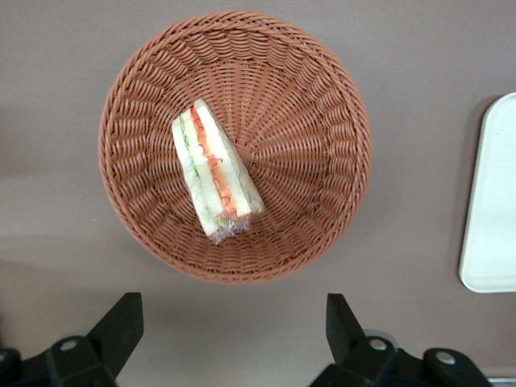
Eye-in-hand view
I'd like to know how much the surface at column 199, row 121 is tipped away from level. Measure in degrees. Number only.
43
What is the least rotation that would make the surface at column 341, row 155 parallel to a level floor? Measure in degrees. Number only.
65
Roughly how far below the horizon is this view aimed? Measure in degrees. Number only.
75
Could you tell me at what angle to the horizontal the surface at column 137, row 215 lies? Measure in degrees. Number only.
61
